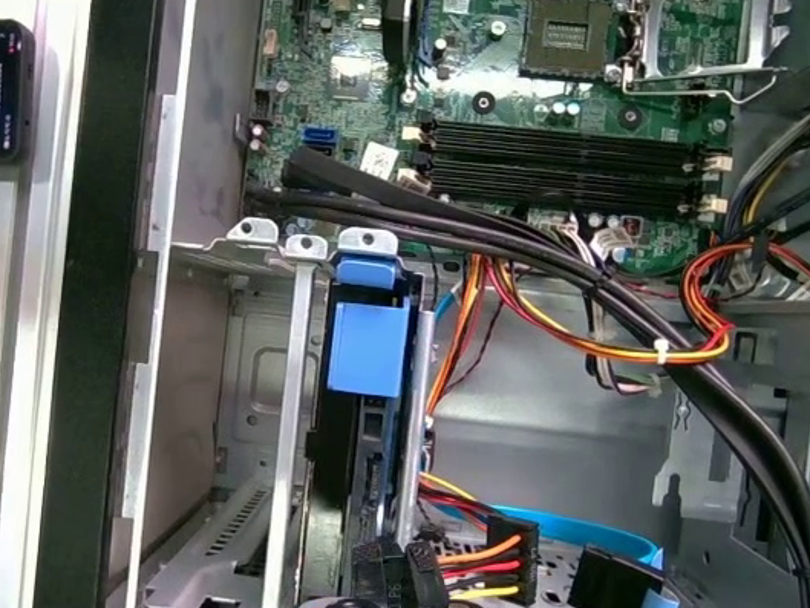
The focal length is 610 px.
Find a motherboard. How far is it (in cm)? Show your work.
Location: (455, 75)
Endpoints: (256, 79), (731, 119)
Size in pixels = √((731 − 256)² + (119 − 79)²) = 477 px
True size ≈ 24.4 cm
Distance from the camera = focal length × true size / size in pixels = 610 × 24.4 / 477 = 31.2 cm
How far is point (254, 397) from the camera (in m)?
0.334
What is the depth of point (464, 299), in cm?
25.8
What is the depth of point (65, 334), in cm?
16.5
